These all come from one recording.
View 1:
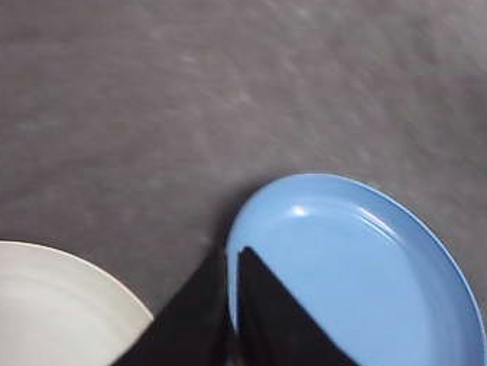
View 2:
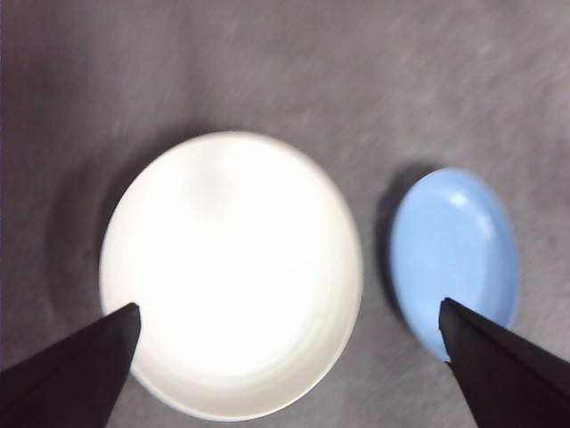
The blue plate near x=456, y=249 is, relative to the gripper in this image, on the right.
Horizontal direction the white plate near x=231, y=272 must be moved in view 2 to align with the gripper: right.
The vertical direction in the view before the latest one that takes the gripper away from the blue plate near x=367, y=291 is up.
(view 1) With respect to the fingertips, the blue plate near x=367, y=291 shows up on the right side of the frame.
